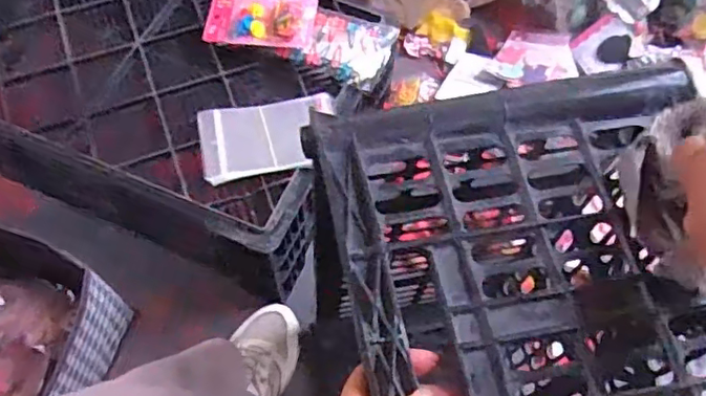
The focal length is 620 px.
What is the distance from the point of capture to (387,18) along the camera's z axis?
881 millimetres

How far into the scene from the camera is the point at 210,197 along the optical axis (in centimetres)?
75.0

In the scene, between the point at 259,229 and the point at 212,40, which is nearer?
the point at 259,229

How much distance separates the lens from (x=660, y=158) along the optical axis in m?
0.40

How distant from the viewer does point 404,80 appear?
1.04 m

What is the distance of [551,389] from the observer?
34.7 cm

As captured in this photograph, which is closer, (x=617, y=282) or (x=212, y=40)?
(x=617, y=282)

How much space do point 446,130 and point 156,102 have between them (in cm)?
48.0

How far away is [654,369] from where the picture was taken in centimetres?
36.3

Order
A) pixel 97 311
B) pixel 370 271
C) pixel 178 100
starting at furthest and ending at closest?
1. pixel 178 100
2. pixel 97 311
3. pixel 370 271

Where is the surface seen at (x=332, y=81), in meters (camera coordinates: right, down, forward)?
(-0.028, -0.150, 0.820)

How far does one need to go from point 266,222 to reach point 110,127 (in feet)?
0.85

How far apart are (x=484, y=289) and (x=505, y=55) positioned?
743mm

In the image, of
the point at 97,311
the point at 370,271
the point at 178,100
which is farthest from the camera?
the point at 178,100

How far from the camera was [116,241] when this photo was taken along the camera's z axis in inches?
33.72

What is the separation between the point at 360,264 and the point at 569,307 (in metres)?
0.13

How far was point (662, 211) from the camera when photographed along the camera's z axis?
0.40 m

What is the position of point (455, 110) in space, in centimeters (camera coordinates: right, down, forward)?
(7.0, -5.9, 43.1)

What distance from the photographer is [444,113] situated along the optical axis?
1.409 ft

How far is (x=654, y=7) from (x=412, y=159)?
0.78 metres

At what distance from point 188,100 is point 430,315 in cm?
53.6

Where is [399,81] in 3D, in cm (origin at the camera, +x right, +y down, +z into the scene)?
(7.5, -18.9, 103.6)

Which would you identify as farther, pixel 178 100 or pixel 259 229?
pixel 178 100
